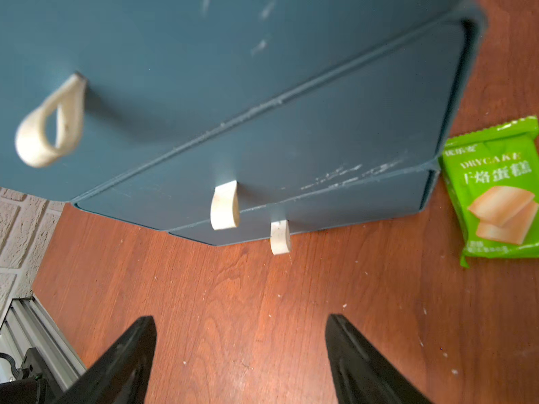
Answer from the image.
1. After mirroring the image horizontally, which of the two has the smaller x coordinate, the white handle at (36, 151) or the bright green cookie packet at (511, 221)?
the bright green cookie packet
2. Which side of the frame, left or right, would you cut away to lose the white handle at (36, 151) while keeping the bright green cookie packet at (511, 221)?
left
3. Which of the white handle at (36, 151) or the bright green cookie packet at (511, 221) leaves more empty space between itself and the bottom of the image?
the white handle
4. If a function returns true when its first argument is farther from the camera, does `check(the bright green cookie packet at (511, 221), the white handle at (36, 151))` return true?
yes
